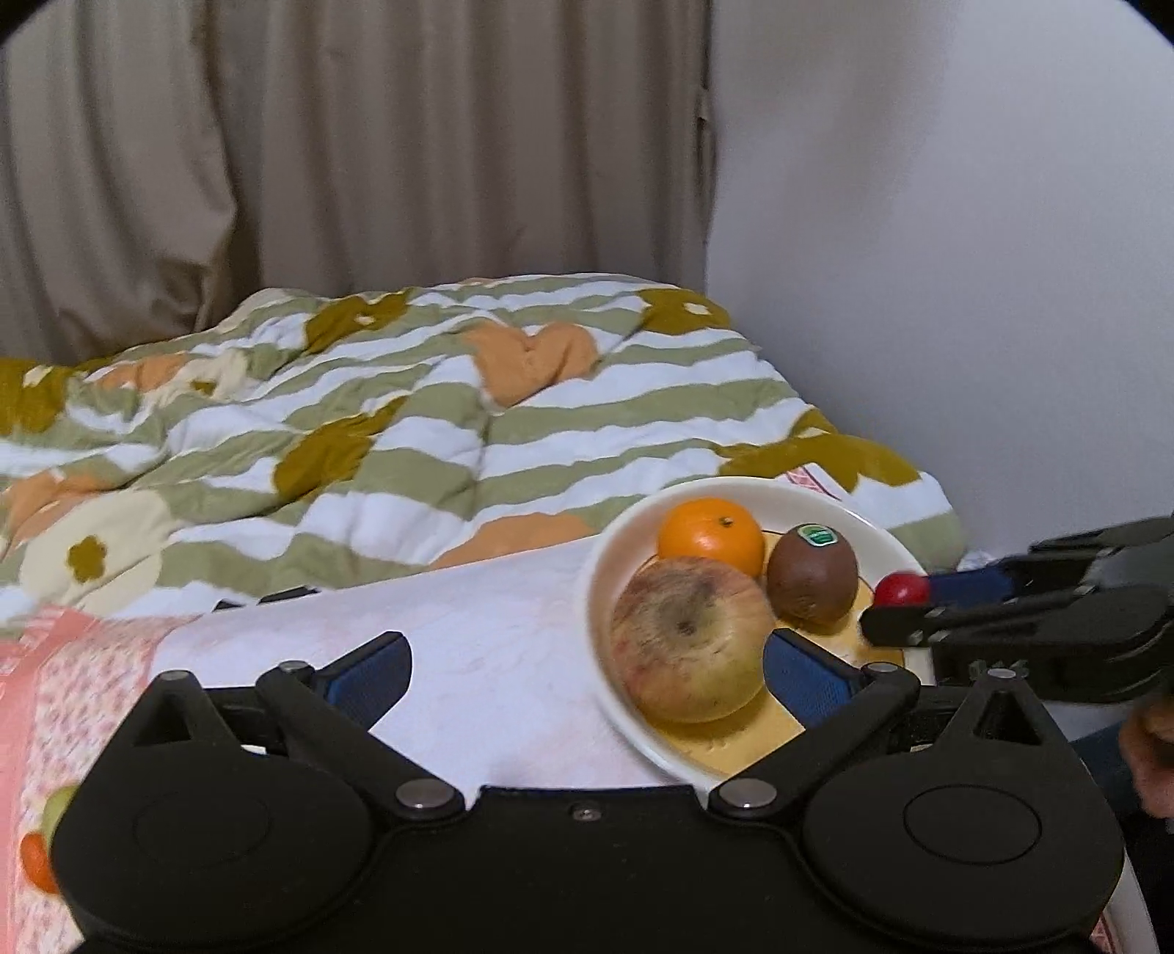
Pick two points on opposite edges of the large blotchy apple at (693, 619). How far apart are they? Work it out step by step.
Actual size ≈ 6.8 cm
Edge pixels: (675, 721), (704, 558)
Size in pixels = √((704 - 675)² + (721 - 558)²) = 166 px
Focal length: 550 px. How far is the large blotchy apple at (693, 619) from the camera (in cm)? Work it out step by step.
Distance from the camera = focal length · actual size / size in pixels = 550 · 6.8 / 166 = 22.5 cm
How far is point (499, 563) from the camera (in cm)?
33.6
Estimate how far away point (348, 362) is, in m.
0.843
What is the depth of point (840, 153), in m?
0.713
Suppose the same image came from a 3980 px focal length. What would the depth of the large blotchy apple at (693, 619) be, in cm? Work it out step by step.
Distance from the camera = focal length · actual size / size in pixels = 3980 · 6.8 / 166 = 163.0 cm
